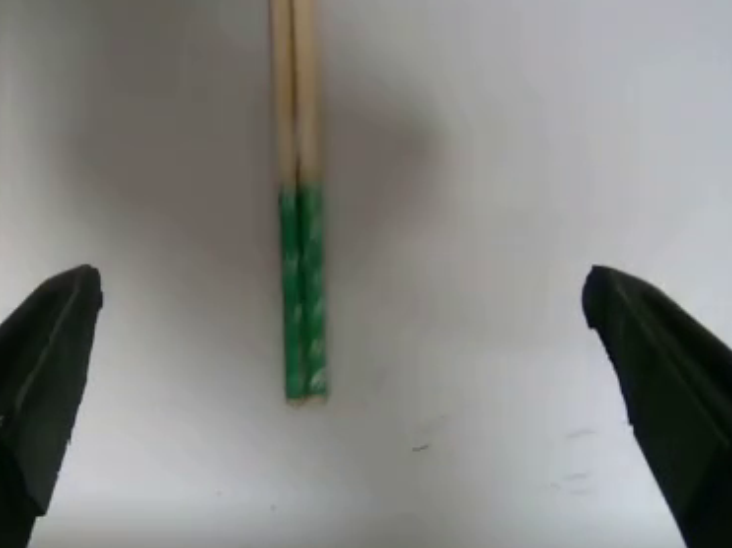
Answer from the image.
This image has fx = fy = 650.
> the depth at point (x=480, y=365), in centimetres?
24.0 centimetres
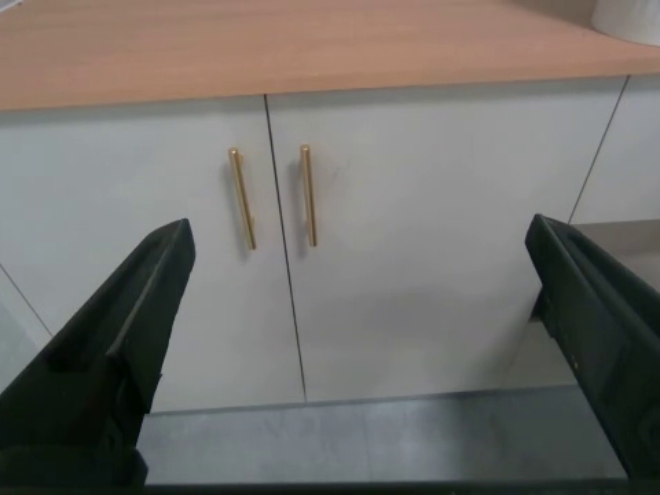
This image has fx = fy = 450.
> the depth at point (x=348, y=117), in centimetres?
48.8 centimetres
